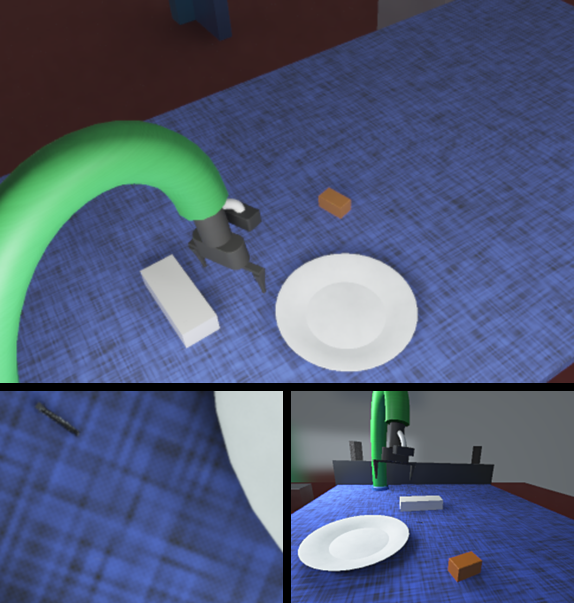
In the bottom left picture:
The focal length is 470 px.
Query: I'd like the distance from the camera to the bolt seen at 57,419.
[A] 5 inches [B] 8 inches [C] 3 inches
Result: B
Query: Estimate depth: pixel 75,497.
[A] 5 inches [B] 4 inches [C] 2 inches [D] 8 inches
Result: D
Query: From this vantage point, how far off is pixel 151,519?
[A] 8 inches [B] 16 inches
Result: A
